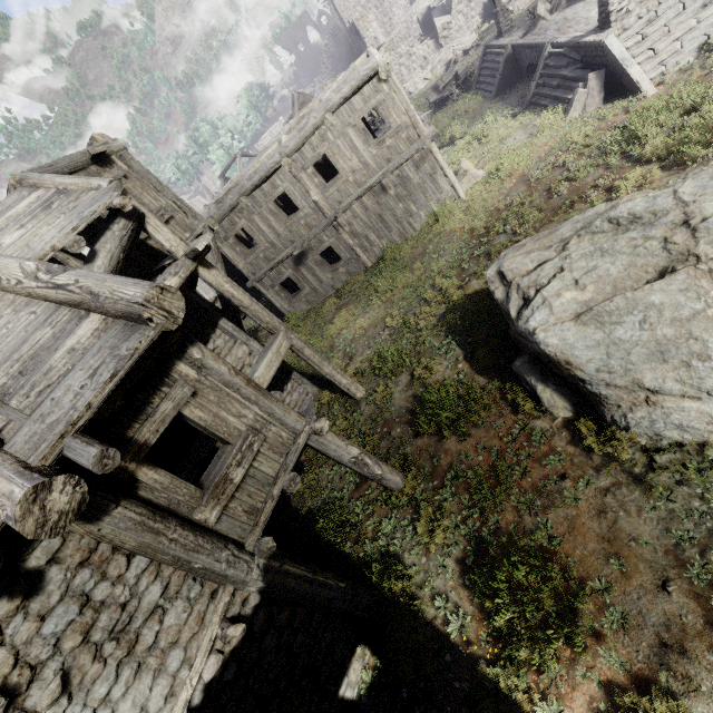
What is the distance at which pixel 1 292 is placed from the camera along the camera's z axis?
5.23 metres

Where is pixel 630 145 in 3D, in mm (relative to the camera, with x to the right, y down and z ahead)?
(7744, -5977, 10094)

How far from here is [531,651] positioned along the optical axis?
495 cm

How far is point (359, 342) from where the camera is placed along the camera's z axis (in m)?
12.6

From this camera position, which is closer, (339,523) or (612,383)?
(612,383)

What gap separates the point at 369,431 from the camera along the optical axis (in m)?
9.57

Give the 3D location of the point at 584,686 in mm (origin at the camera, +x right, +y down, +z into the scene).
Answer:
(2851, 4133, 4461)

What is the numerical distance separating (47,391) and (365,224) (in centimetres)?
1281

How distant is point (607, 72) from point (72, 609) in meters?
18.6

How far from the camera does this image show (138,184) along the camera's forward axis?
9.17 meters

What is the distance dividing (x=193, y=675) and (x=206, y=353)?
4013 mm

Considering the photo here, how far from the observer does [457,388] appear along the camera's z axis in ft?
28.0

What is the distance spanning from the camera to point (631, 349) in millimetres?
5410

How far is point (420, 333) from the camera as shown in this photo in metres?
10.7

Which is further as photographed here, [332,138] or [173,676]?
[332,138]

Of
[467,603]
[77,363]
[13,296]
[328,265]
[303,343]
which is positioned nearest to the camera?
[77,363]

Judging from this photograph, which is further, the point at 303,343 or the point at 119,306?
the point at 303,343

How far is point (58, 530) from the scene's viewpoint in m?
3.25

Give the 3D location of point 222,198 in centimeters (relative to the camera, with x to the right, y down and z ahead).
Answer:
(-604, -710, 1605)

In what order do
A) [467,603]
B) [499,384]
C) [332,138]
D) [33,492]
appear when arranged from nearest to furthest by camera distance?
[33,492] < [467,603] < [499,384] < [332,138]

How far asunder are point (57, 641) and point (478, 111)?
2387 centimetres

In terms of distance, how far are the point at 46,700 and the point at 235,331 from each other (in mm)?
8079

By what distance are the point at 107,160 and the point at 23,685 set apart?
32.7 ft
